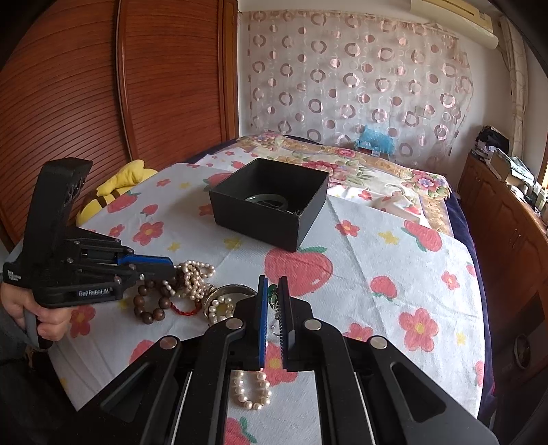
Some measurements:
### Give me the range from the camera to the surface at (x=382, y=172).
The depth is 110.4 cm.

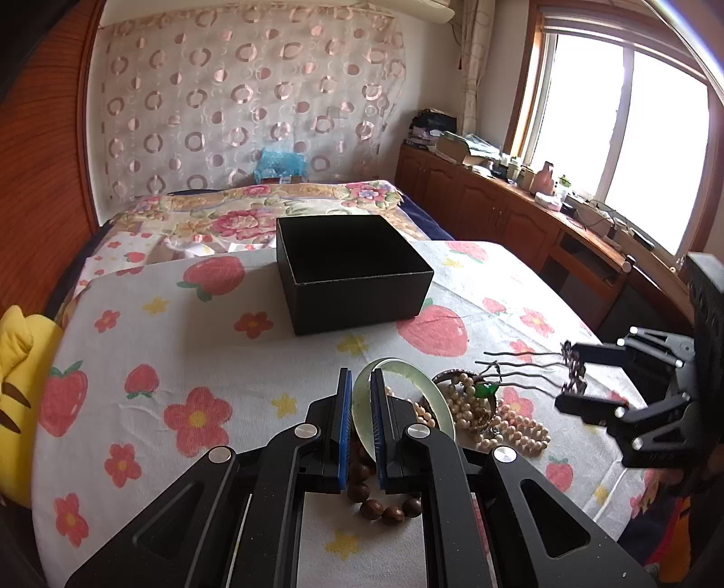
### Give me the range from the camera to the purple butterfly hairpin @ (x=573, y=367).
The depth is 16.9 cm.

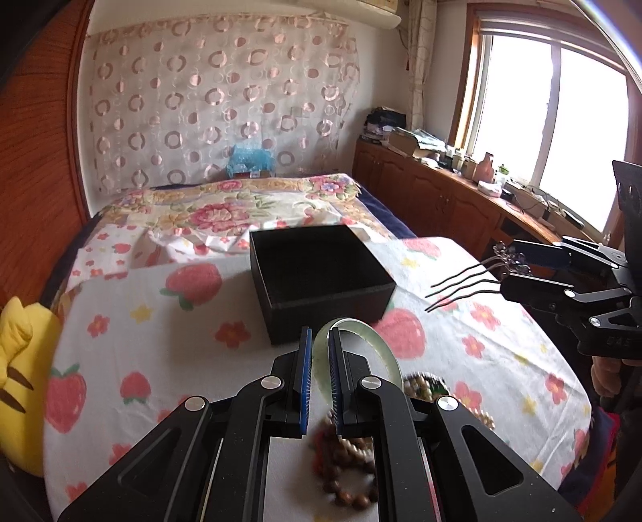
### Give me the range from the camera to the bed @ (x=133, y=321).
The depth is 21.8 cm.

